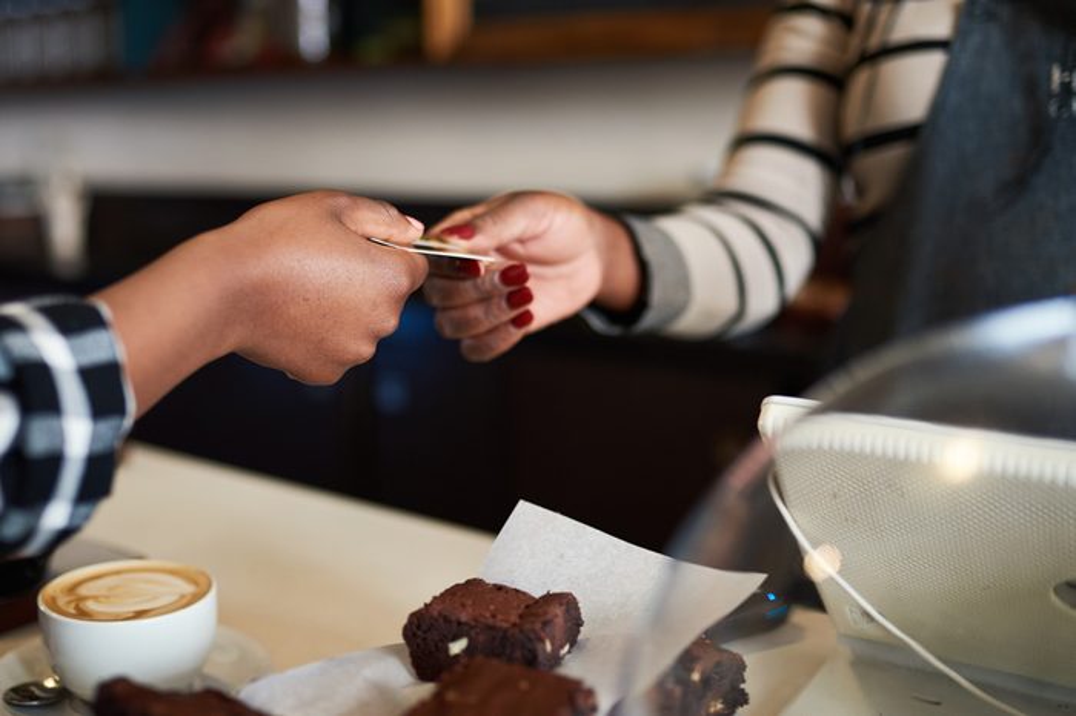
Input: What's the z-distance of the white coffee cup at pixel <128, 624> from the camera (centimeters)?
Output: Estimated at 79.6cm.
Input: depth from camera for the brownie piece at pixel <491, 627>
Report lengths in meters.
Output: It's about 0.757m away.
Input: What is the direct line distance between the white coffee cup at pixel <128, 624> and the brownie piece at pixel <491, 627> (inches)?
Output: Around 6.9in, point to point.
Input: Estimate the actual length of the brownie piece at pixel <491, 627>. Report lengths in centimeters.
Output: 8.0cm.
